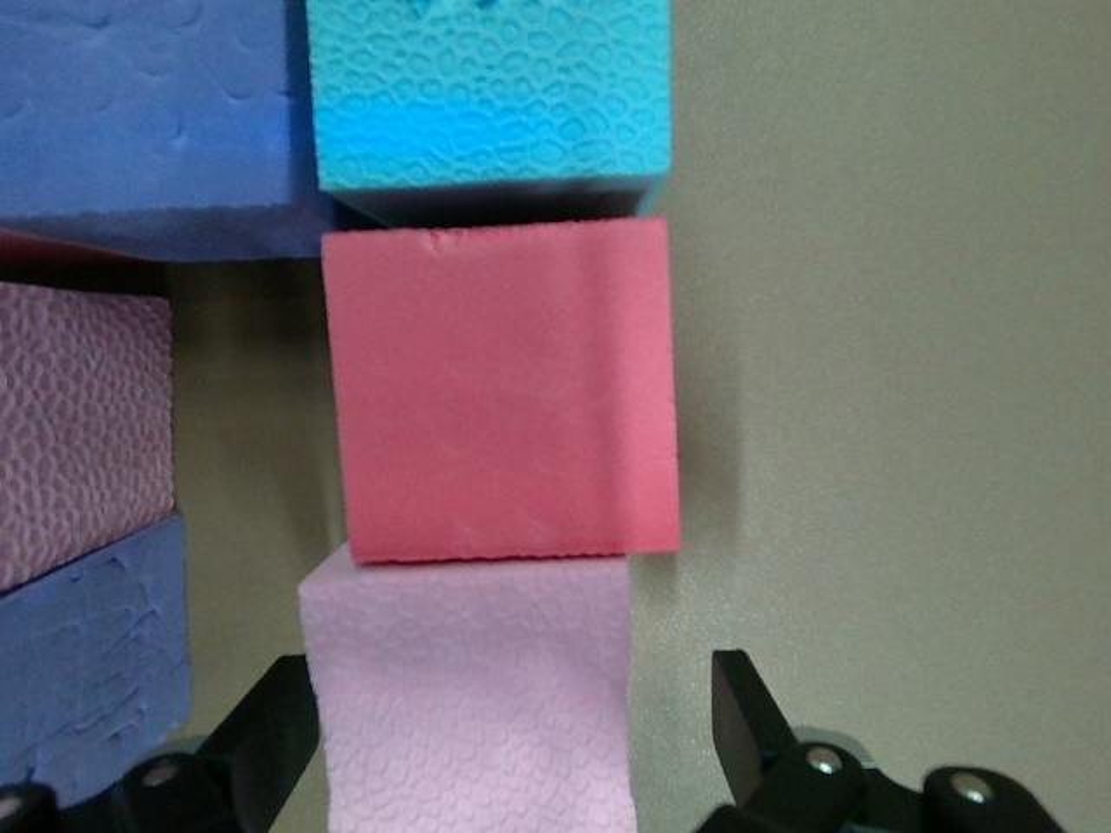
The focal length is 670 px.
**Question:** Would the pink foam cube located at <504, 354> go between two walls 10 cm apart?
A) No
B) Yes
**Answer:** B

